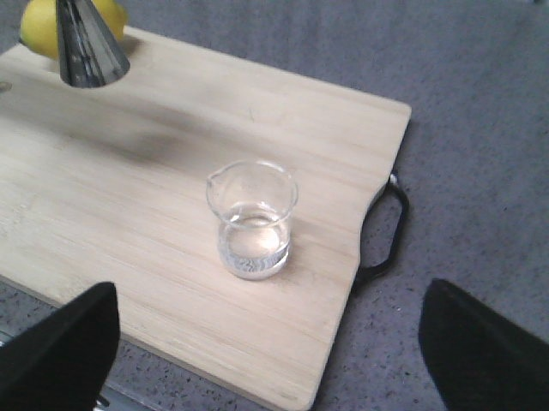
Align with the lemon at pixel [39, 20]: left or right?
left
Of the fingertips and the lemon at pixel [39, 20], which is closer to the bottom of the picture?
the fingertips
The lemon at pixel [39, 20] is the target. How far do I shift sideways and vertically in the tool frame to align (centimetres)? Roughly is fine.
left 20 centimetres; up 8 centimetres
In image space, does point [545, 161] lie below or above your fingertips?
above
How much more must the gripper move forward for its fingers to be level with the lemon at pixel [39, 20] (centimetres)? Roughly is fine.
29 centimetres
